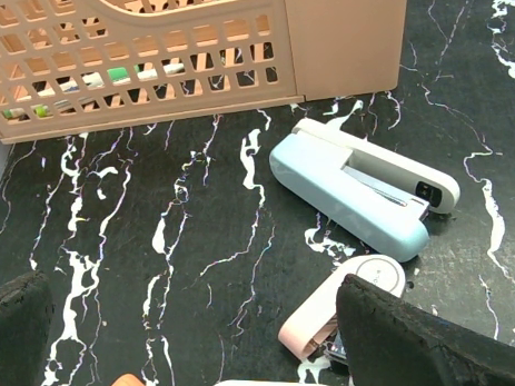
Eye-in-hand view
### Would the blue stapler be on the left or right hand side of a person looking over the camera's shoulder?
Right.

### In a per-half count of items, which half's total, left or right, does the blue stapler add to?
Right.

